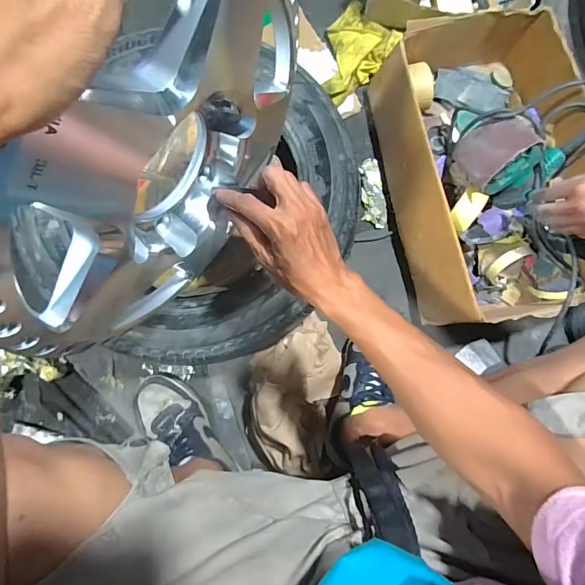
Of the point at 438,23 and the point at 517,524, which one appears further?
the point at 438,23

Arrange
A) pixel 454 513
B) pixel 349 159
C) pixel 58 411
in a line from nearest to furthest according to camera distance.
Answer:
pixel 454 513 → pixel 349 159 → pixel 58 411

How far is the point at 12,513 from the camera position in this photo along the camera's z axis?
0.779ft

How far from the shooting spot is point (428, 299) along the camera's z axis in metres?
0.679

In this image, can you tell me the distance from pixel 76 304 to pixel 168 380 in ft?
1.353

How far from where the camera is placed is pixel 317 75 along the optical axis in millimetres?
749

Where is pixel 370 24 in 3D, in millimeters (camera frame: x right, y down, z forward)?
(152, -525, 761)

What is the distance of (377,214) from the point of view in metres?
0.745

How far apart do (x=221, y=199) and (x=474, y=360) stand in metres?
0.553

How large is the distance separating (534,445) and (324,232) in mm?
258

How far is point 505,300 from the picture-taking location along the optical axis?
730 millimetres

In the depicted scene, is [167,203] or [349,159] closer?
[167,203]

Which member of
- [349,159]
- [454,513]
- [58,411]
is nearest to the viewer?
[454,513]

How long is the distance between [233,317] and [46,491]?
348 millimetres

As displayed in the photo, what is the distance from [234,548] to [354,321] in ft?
0.720

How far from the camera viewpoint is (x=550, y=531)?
0.281 m

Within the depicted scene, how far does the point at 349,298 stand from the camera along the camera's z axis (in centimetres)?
40.1

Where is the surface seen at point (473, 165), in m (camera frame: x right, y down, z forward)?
(0.284, -0.201, 0.625)

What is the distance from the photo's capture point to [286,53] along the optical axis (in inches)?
15.24

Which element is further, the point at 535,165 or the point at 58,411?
the point at 58,411

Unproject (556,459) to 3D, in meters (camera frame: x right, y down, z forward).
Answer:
(0.208, 0.131, 0.325)

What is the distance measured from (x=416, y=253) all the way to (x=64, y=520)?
59.8 centimetres

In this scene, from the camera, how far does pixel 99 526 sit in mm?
277
